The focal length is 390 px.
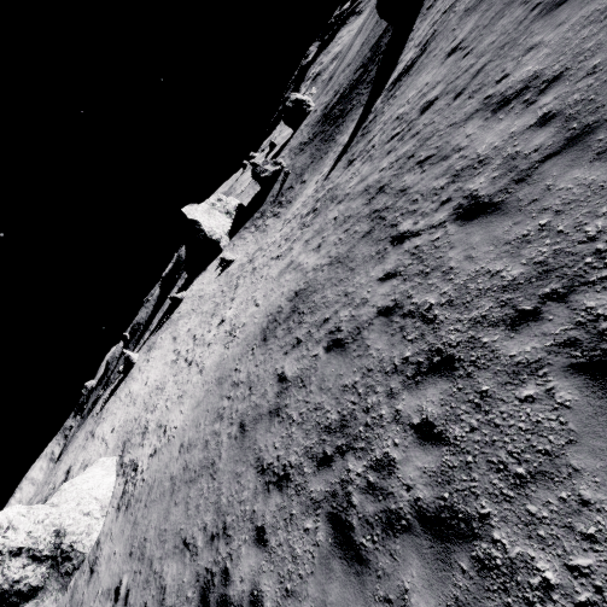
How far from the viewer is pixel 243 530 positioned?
815 centimetres

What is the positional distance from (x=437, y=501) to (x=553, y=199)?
449 cm

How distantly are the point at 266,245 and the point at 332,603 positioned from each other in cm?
3042

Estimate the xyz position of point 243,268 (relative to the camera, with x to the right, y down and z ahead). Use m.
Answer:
(-5.74, -3.37, 36.00)

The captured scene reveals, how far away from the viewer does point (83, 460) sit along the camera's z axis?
26.6m

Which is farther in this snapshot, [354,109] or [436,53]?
[354,109]

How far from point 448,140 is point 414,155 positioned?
5.54ft

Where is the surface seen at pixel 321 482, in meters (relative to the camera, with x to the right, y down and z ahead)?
(0.30, 3.07, 6.89)

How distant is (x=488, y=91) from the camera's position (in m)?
9.54

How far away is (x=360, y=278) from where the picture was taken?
10158 millimetres

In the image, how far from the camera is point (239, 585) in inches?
285

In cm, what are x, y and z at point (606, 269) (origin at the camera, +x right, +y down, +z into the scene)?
(342, -40, 454)

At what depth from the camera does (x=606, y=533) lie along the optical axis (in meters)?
3.41

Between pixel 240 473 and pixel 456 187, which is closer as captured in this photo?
pixel 456 187

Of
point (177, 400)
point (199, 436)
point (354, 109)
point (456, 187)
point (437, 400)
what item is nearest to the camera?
point (437, 400)

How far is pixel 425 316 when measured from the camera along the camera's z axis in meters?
6.90

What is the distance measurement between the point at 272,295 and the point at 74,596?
1340 centimetres

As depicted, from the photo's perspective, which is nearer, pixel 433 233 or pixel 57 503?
pixel 433 233

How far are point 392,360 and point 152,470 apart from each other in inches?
517

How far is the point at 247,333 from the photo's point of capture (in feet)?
55.4

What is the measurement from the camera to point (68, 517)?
53.0 feet

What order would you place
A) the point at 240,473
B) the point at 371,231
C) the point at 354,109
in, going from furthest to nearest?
the point at 354,109 > the point at 371,231 > the point at 240,473

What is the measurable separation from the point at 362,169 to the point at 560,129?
1134 cm
